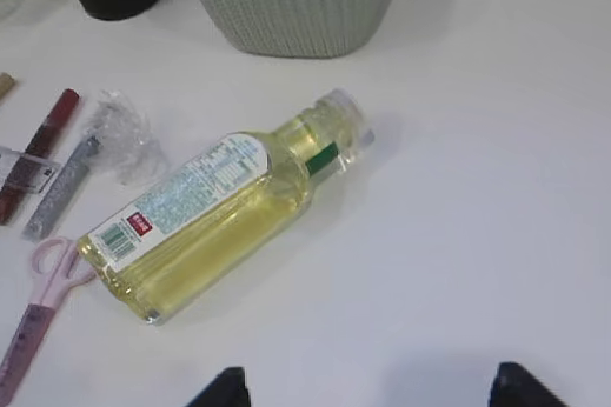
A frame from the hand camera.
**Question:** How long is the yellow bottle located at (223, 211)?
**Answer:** I'd say 20 centimetres.

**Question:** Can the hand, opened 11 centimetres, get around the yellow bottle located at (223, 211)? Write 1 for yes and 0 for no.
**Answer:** 1

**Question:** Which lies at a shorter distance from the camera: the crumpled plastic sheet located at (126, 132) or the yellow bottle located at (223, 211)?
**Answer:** The yellow bottle is nearer the lens.

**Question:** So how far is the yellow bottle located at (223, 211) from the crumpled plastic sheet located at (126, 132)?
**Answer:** Close to 15 centimetres.

